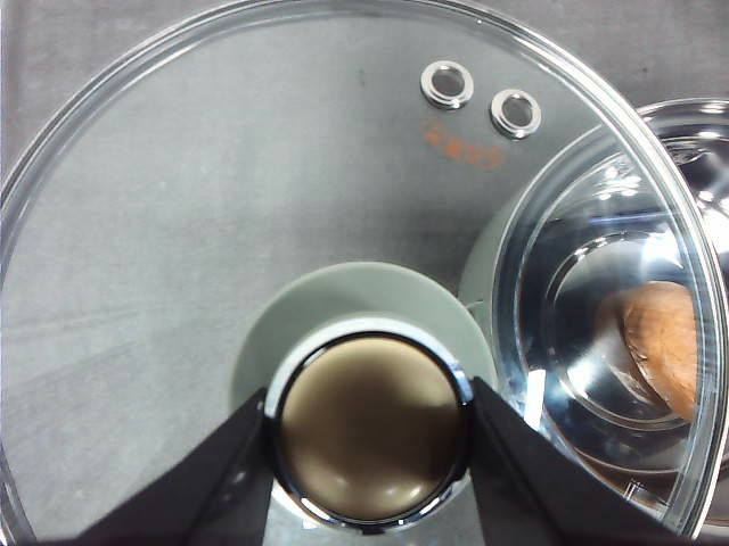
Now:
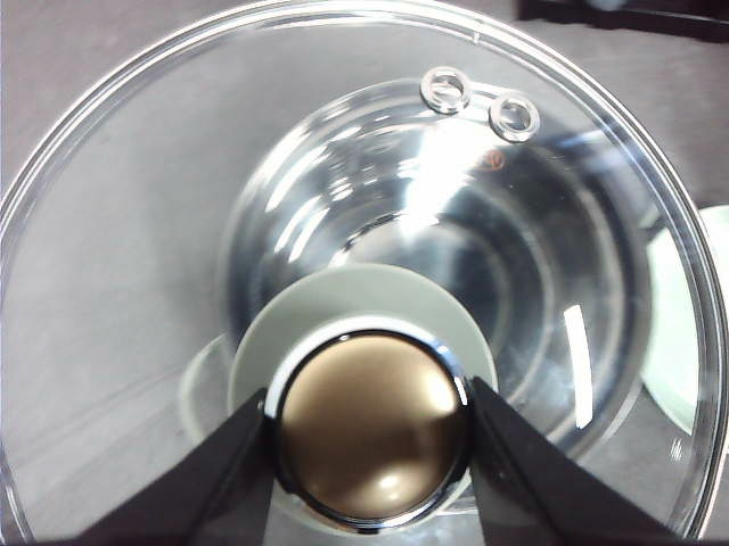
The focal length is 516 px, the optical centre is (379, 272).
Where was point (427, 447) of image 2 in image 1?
moved
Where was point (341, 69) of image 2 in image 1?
[616, 69]
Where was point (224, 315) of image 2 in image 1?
[495, 287]
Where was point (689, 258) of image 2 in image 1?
out of view
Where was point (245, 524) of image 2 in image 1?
on the gripper
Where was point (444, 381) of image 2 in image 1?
moved
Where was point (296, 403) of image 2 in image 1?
moved
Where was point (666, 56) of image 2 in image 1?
out of view
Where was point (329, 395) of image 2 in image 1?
moved
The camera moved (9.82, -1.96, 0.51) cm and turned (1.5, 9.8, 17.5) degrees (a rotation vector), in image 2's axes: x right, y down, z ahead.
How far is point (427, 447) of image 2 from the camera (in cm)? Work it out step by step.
Match in image 1: it moved, so can't triangulate
Depth by eye ≈ 10.4 cm
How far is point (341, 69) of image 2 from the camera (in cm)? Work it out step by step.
Match in image 1: (616, 69)
Lens distortion: small
Without the rotation = (616, 69) rotated by (-1.5, -9.8, -17.5) degrees = (451, 49)
Shift in x = 451 - 341 = 110 px
Pixels from centre = 451 - 379 = 72 px
Depth = (focal length × move right - pixels from centre × move ahead) / shift = (516 × 9.82 - 72 × 0.51) / 110 = (5067.12 - 36.72) / 110 = 5030.4 / 110 = 45.7 cm
